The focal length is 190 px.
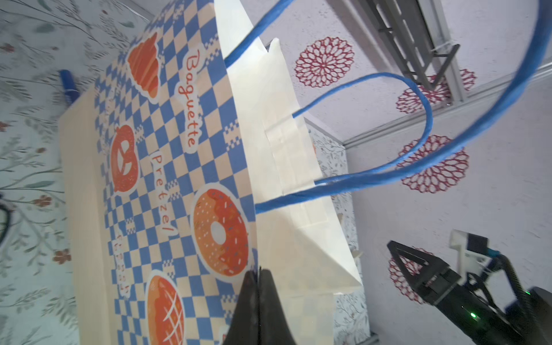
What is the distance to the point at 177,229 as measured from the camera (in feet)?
0.411

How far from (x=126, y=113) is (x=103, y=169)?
0.065 m

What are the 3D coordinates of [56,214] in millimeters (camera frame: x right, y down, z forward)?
(-285, 57, 270)

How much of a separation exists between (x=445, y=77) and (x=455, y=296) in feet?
1.783

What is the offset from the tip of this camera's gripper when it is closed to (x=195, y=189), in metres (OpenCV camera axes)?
(-0.038, -0.040, 0.022)

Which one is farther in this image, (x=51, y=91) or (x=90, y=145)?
(x=51, y=91)

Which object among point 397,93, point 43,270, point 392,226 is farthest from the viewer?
point 392,226

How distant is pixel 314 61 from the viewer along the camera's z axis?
572 mm

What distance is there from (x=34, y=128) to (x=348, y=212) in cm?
89.8

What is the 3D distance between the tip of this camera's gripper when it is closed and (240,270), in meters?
0.010

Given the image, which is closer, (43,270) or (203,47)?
(203,47)

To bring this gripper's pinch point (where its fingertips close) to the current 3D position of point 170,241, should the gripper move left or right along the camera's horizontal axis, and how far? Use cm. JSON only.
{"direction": "left", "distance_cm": 5.8}

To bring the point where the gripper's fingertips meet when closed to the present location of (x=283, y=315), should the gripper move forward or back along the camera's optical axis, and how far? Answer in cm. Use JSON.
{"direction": "back", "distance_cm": 3.0}

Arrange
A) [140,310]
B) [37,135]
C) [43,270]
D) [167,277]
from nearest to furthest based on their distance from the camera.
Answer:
[167,277]
[140,310]
[43,270]
[37,135]

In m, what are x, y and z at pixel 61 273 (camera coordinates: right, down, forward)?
(-0.267, 0.130, 0.260)

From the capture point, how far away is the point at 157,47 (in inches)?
5.39

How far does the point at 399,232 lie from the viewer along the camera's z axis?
73.8cm

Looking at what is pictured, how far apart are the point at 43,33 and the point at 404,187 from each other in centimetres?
105.8

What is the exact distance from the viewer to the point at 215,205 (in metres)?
0.107

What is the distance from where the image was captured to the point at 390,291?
721 millimetres

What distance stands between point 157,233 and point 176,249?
22mm

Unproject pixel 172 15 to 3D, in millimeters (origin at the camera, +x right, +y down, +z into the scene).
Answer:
(-57, -96, 128)

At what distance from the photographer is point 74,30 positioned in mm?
338

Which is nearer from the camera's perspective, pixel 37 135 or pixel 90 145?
pixel 90 145

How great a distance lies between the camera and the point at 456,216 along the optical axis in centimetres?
62.8

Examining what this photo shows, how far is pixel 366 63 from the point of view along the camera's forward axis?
570mm

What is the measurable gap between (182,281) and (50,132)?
0.331 metres
